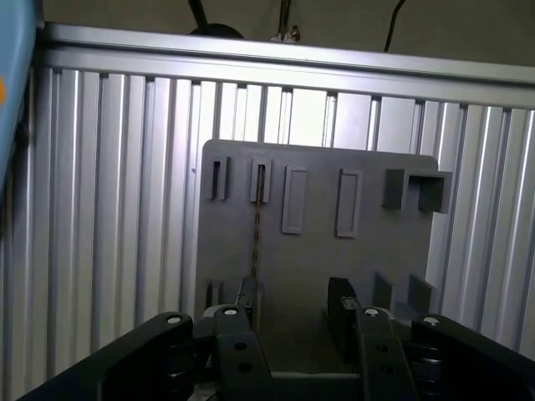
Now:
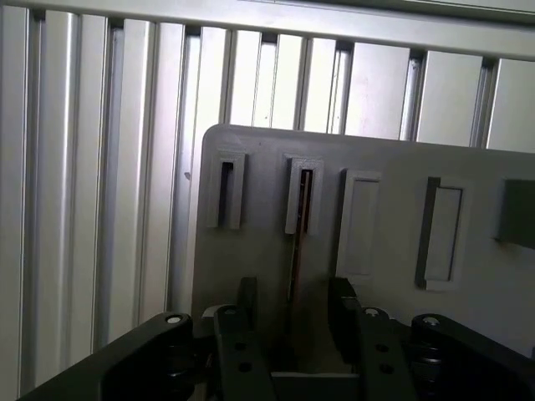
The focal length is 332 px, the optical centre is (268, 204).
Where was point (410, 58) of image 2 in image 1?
[329, 96]
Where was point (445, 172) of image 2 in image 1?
[347, 165]
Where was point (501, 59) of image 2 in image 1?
[383, 97]
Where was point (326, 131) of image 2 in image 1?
[277, 141]
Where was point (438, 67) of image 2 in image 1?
[345, 102]
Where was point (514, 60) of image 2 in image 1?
[392, 97]
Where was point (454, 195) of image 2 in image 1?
[352, 179]
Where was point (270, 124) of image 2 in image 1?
[243, 138]
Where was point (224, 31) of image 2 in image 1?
[214, 83]
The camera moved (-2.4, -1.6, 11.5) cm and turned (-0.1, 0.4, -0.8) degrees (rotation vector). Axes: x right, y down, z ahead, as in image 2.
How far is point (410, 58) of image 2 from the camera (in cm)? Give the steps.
Match in image 1: (329, 96)
Lens distortion: small
With the camera's turn undone = (329, 96) rotated by (0.1, -0.4, 0.8) degrees = (328, 96)
Disparity in x = 328 - 410 = -82 px
Pixels from centre = 328 - 268 = 60 px
Depth = (focal length * move right - pixels from centre * move ahead) / disparity = (332 * (-2.4) - 60 * 11.5) / (-82) = (-796.8 - 690) / (-82) = -1486.8 / (-82) = 18.1 cm
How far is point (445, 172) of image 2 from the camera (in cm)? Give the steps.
Match in image 1: (347, 165)
Lens distortion: small
With the camera's turn undone = (347, 165) rotated by (0.1, -0.4, 0.8) degrees = (345, 166)
Disparity in x = 345 - 445 = -100 px
Pixels from centre = 345 - 268 = 77 px
Depth = (focal length * move right - pixels from centre * move ahead) / disparity = (332 * (-2.4) - 77 * 11.5) / (-100) = (-796.8 - 885.5) / (-100) = -1682.3 / (-100) = 16.8 cm
